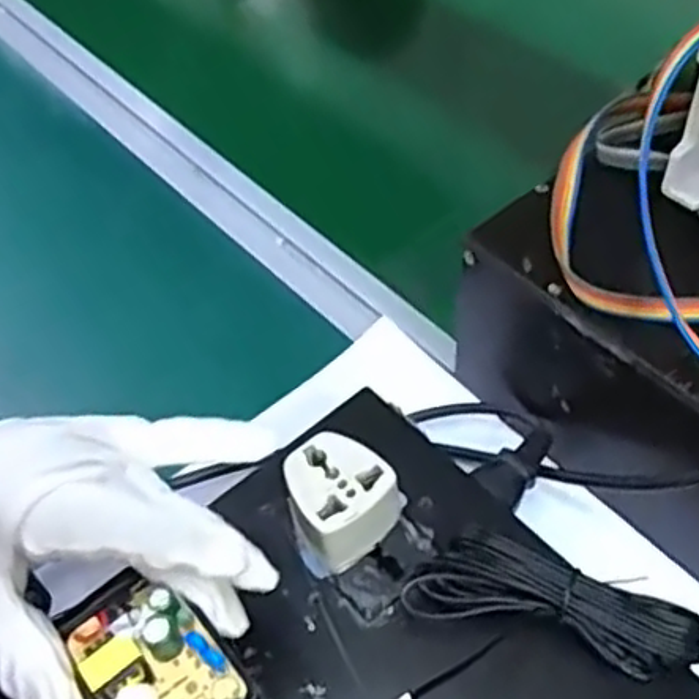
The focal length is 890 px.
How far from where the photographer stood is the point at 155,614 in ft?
0.890

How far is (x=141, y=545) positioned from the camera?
26.7 centimetres

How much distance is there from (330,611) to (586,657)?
0.311 feet

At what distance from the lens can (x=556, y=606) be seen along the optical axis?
12.27 inches

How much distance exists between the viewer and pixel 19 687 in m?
0.272

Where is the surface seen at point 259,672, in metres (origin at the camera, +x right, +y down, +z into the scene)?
(-0.032, 0.117, 0.327)

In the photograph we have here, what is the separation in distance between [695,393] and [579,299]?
59 mm

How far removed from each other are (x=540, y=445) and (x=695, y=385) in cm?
9.2

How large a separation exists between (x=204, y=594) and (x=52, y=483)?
5.7cm

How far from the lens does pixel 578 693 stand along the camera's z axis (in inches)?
12.41

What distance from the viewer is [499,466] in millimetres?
390

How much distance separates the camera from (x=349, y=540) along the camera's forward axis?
0.350m

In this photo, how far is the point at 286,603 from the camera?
0.344m

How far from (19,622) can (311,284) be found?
29.5 cm

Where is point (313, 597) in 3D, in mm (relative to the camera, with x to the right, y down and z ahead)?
(-13, 94, 343)

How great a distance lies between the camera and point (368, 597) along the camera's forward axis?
1.100ft

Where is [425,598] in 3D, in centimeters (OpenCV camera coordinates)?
(2.9, 9.3, 33.3)
